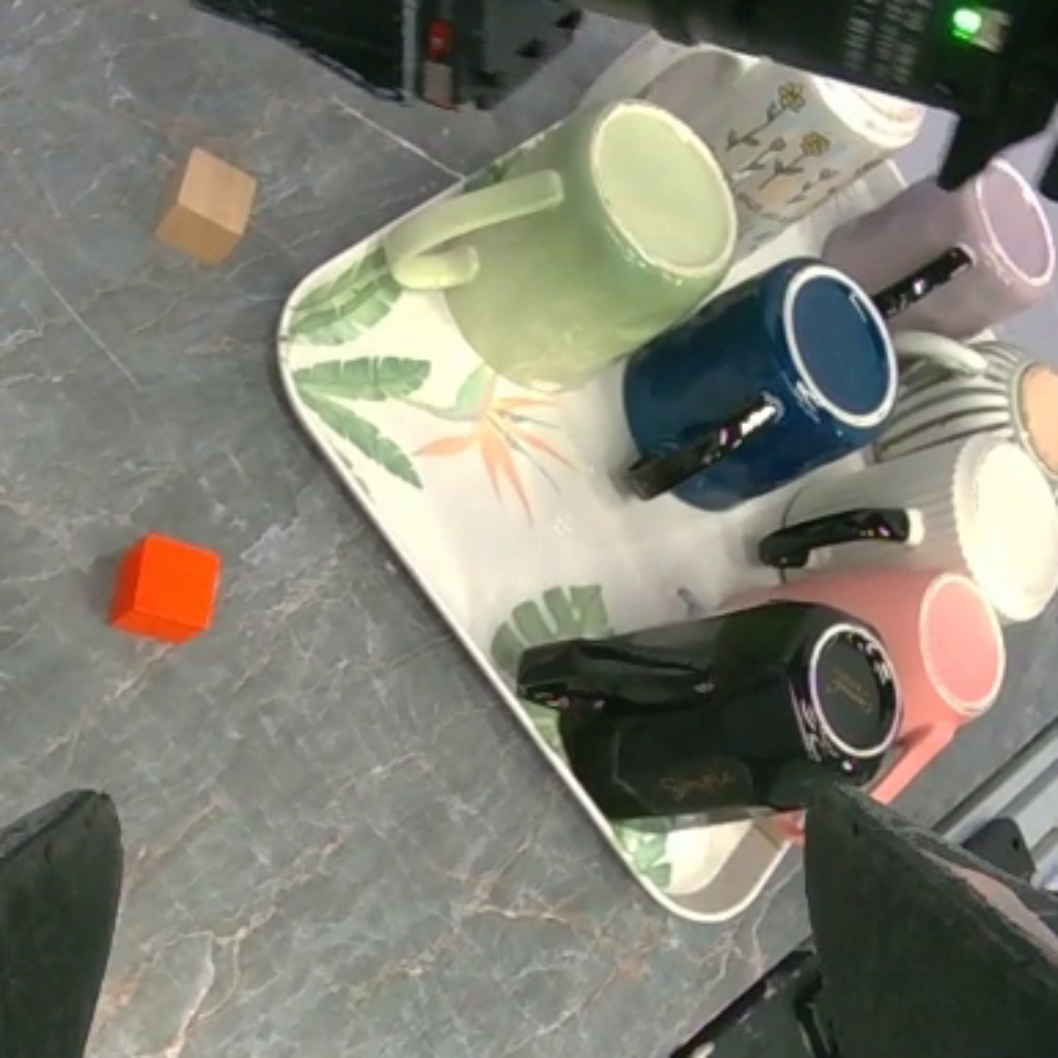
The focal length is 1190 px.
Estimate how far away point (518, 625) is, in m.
0.473
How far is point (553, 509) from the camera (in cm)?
49.6
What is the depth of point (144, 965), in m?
0.368
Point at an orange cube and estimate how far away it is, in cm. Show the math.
Position in the image: (166, 592)
Opposite edges: (118, 575), (216, 603)
Size in pixels = √((216 - 118)² + (603 - 575)²) = 102 px
Actual size ≈ 3.1 cm
Distance = focal length × actual size / size in pixels = 1190 × 3.1 / 102 = 36.2 cm
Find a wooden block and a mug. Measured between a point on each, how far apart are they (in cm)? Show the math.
Wooden block: pixel (207, 218), depth ≈ 40.7 cm
Mug: pixel (570, 254), depth ≈ 43.1 cm
Gap in the image plane ≈ 12.7 cm
Depth gap = 43.1 - 40.7 = 2.4 cm
Straight-line distance = √(gap in the image plane² + depth gap²) = √(12.7² + 2.4²) = 12.9 cm
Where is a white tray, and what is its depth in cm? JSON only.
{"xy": [474, 460], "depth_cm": 47.8}
